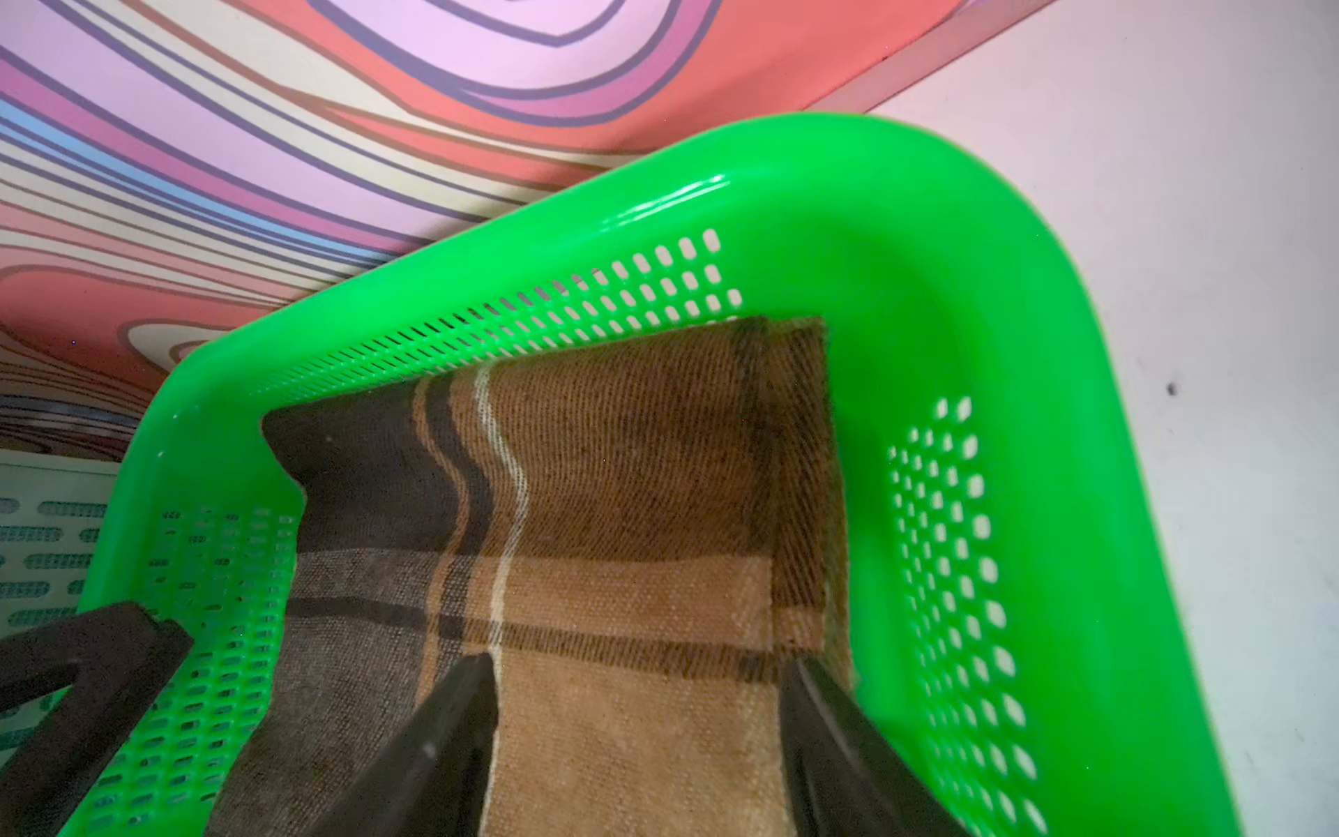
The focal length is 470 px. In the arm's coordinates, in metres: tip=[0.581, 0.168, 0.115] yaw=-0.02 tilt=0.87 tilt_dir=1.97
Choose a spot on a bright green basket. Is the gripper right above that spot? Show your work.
Bright green basket: pixel (1029, 690)
Going straight down, the gripper lands at: (732, 649)
Offset right in the picture ~ 0.067 m
Offset up in the picture ~ 0.001 m
Picture right, in the arm's axes = (cos(yaw), sin(yaw)) = (cos(-0.02), sin(-0.02)) = (1.000, -0.020)
Picture up, in the arm's axes = (-sin(yaw), cos(yaw)) = (0.020, 1.000)
Move = offset right * picture right + offset up * picture up = 0.067 * (1.000, -0.020) + 0.001 * (0.020, 1.000) = (0.067, 0.000) m
New position = tip + move = (0.581, 0.168) + (0.067, 0.000) = (0.648, 0.168) m
Distance to move = sqrt(0.067**2 + 0.000**2) = 0.067 m
Lined up (within 0.02 m)? 0.067 >= 0.02, so no
